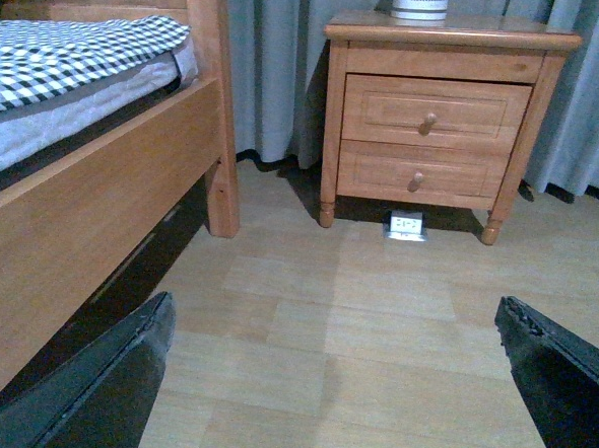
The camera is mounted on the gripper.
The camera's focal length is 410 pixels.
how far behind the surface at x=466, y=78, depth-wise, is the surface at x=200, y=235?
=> Around 0.22 m deeper.
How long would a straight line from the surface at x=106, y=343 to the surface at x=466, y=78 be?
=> Best guess: 0.92 m.
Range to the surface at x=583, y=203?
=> That's 1.23 m.
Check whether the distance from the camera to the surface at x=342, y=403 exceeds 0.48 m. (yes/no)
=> yes
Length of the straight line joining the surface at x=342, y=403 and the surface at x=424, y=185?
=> Just about 0.56 m.
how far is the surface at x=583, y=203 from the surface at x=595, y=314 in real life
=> Roughly 0.54 m.
